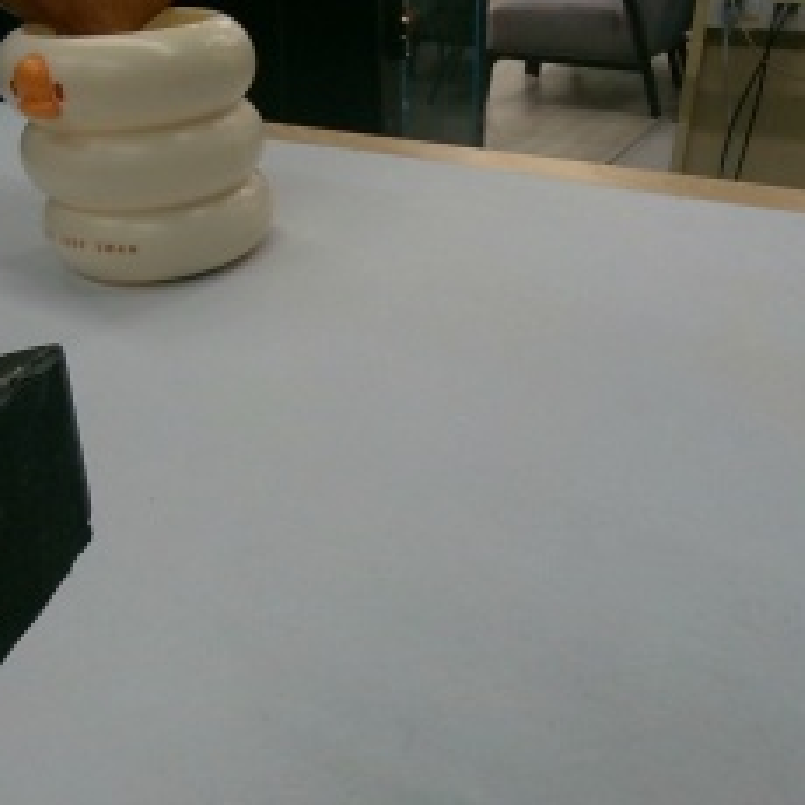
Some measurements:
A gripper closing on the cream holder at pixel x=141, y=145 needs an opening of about 0.094 meters.
